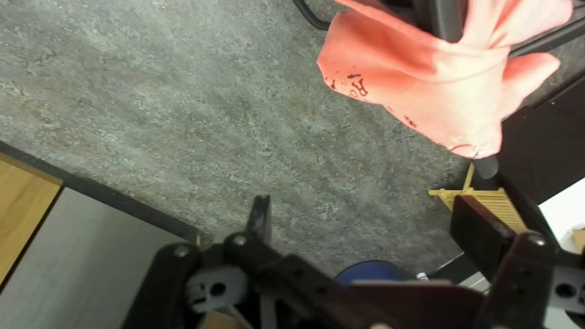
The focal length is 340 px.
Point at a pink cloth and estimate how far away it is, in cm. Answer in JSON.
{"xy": [412, 68], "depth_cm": 29.2}
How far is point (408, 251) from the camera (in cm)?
201.6
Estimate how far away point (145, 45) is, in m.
1.157
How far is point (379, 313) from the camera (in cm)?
7.5
